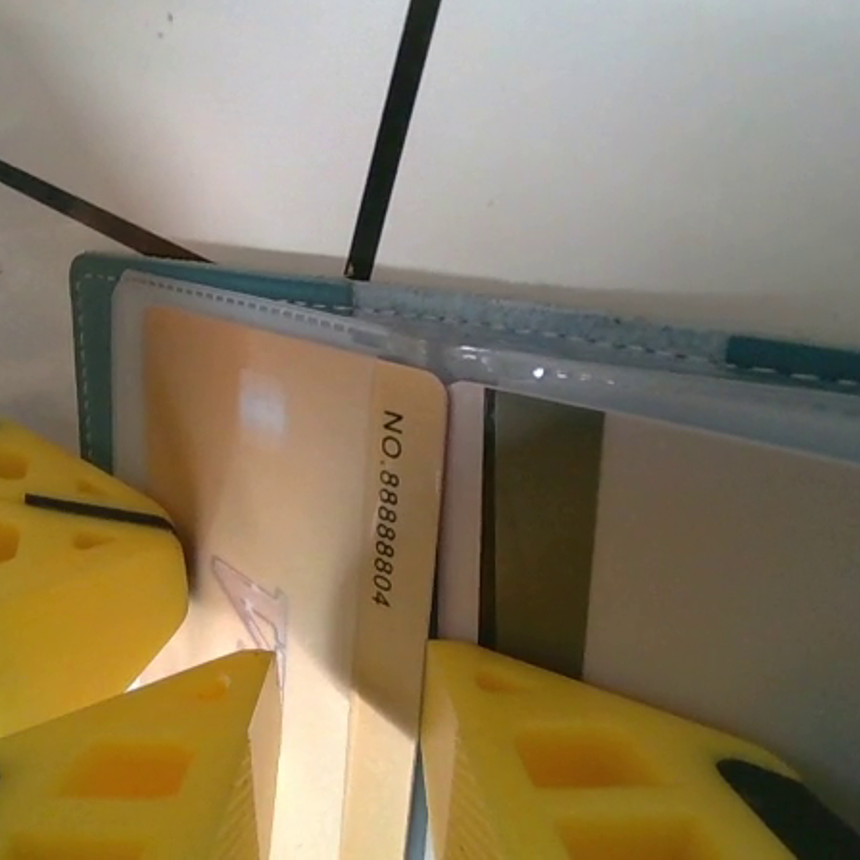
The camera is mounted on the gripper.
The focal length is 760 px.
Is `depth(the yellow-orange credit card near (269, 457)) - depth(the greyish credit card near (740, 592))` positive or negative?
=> positive
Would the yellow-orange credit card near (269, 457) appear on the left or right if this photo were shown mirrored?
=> right
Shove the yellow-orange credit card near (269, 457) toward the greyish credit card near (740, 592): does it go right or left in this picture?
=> right
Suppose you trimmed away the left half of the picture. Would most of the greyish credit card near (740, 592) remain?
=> yes
